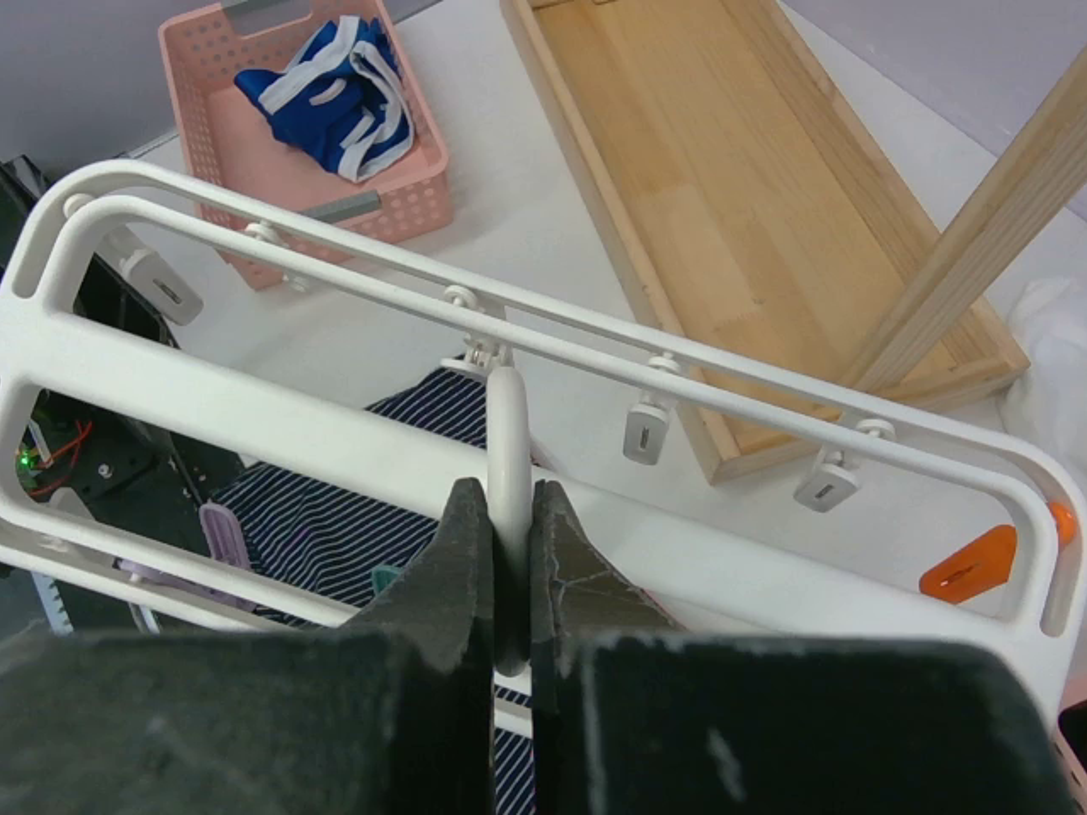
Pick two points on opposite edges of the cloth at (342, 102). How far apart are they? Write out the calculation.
Actual size ≈ 12.9 cm
Edge pixels: (277, 140), (398, 71)
Size in the image = √((398 - 277)² + (140 - 71)²) = 139 px
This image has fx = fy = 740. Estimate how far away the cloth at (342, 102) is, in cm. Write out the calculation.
Depth = focal length × actual size / size in the image = 740 × 12.9 / 139 = 68.7 cm
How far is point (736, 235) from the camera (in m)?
0.640
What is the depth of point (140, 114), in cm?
78.8
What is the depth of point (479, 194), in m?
0.687
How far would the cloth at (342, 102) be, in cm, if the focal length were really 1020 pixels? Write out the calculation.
Depth = focal length × actual size / size in the image = 1020 × 12.9 / 139 = 94.7 cm
